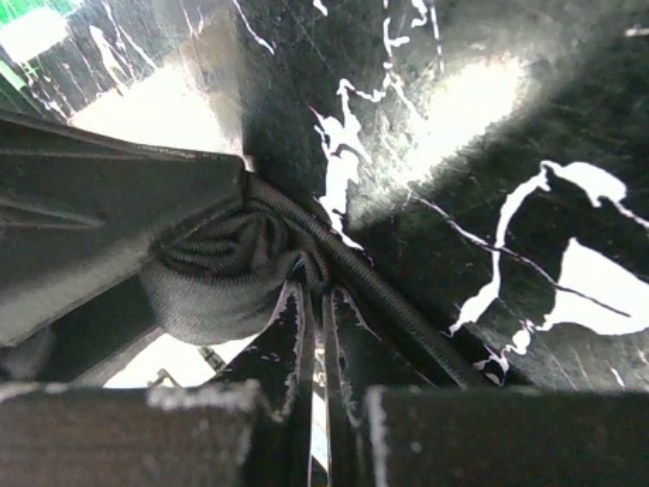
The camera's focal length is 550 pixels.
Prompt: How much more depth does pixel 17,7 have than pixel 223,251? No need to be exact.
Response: 93 millimetres.

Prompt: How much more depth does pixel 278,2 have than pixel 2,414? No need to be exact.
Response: 46 millimetres.

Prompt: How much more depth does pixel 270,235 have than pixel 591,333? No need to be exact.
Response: 61 millimetres.

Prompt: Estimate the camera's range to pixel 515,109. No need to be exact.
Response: 60 millimetres.

